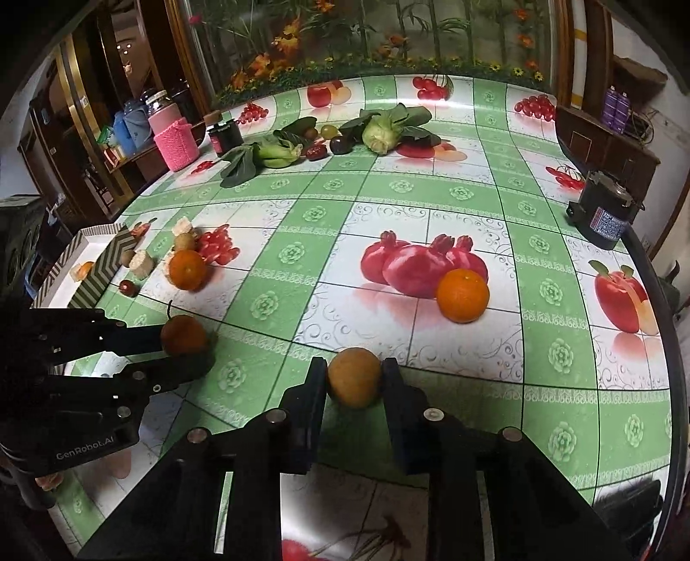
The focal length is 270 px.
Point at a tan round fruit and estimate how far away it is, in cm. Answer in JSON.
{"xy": [355, 369], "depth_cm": 10.5}
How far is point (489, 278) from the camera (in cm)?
16.0
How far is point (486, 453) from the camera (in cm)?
6.0
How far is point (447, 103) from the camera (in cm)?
34.3
